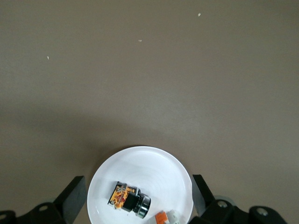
What distance separates the orange switch seen at column 128, row 199 from the camera in inches? Return JSON.
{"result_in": 11.7}

What's the depth of the small white plate seen at column 145, row 170 in this frame in inches? Return JSON.
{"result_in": 12.9}

What's the 3D distance the small white plate seen at column 145, row 170 to the orange switch seen at column 128, row 199 in inches? Return JSON.
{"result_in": 2.2}

Estimate how far the spot at pixel column 62, row 32 lies from the spot at pixel column 57, row 19 in the physical scene. Measure in inches. Return JSON.
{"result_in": 0.9}

What's the camera's distance to the spot at pixel column 62, row 32 in inches? Return JSON.
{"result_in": 12.6}

Could you estimate how far the spot at pixel column 146, row 124 is from the camera in inches? Return JSON.
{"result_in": 13.1}

Give the 3D distance separating the spot at pixel column 289, row 213 and the spot at pixel column 146, row 124. Measure in inches. Return JSON.
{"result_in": 13.3}

